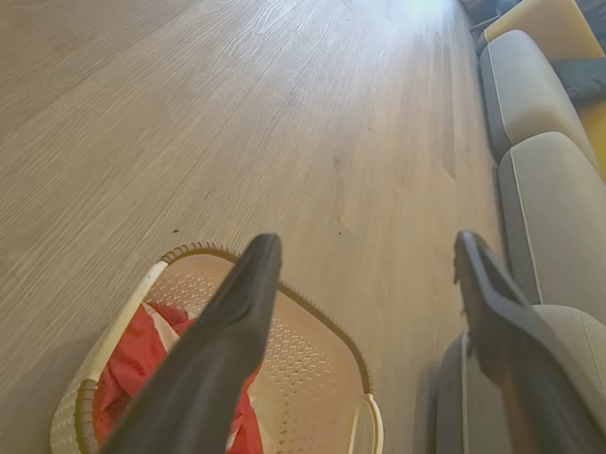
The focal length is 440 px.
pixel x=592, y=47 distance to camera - 249.6 cm
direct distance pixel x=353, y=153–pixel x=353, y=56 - 43.2 cm
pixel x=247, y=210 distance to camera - 75.0 cm
